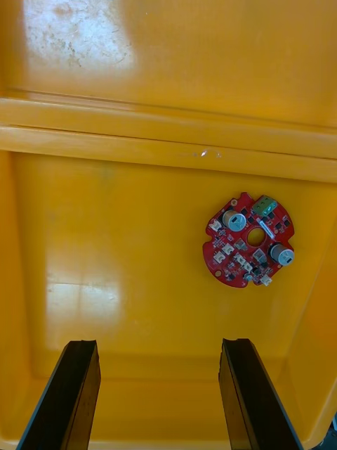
please estimate depth for the yellow bin
Use metres.
0.256
How far away does the spare circuit board sit from the point where this was shot (metres)?
0.257
The yellow bin at (106, 232) is how far from the spare circuit board at (246, 239) (metres)?
0.131
